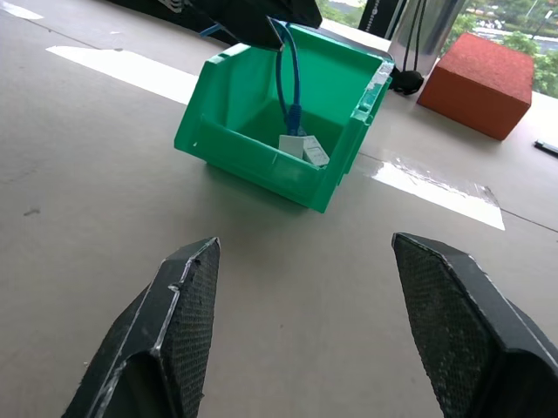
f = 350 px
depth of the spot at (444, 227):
0.290 meters
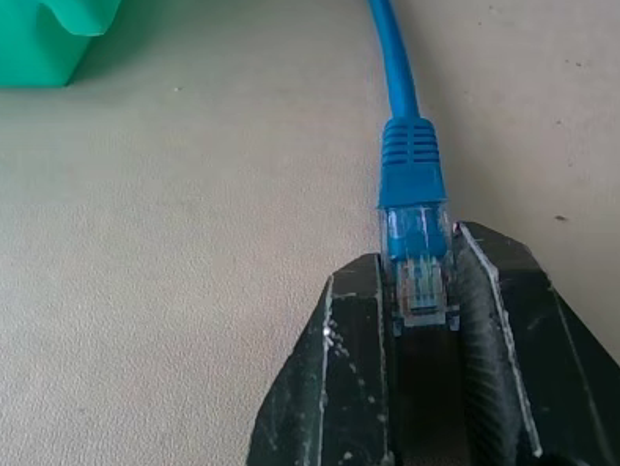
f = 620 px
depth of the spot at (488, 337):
0.071 meters
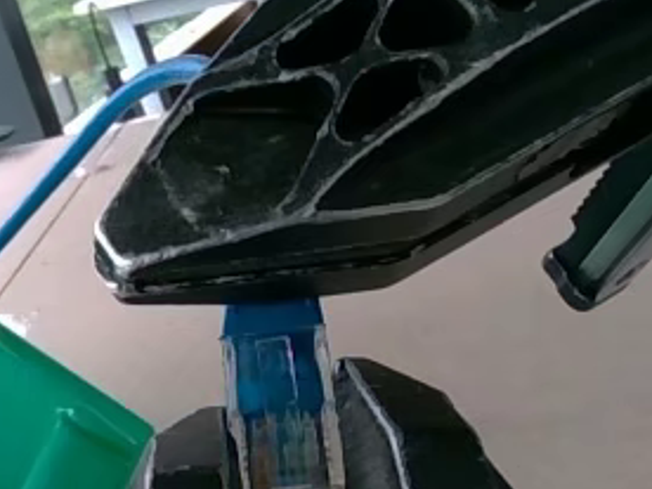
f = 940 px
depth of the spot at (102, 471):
0.231 meters
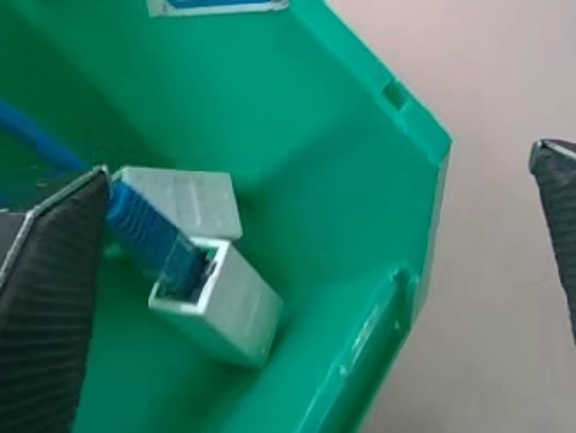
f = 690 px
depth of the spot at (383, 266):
0.197 meters
